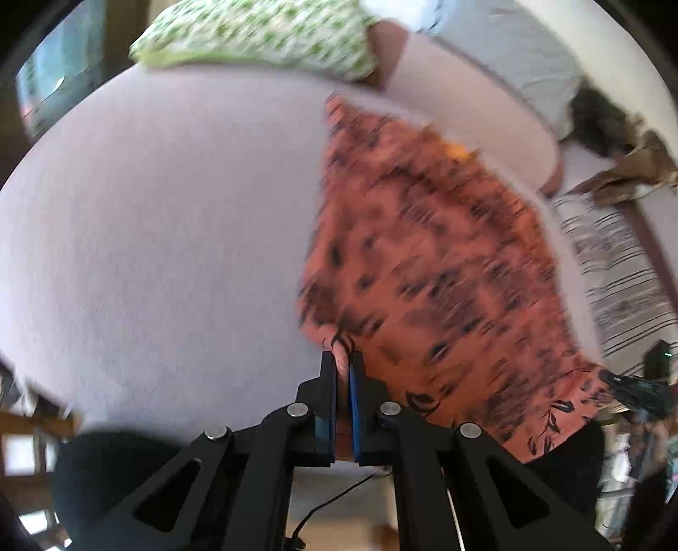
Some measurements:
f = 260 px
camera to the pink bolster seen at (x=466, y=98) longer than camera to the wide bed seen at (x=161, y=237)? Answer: Yes.
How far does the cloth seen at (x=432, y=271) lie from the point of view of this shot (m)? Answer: The cloth seen at (x=432, y=271) sits about 0.262 m away.
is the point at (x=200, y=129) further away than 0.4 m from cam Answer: No.
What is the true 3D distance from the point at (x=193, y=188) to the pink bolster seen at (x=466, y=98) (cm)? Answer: Straight line: 66.1 cm.
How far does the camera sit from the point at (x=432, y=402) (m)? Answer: That's 0.182 m.
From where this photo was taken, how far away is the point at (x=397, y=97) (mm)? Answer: It's 487 mm away.
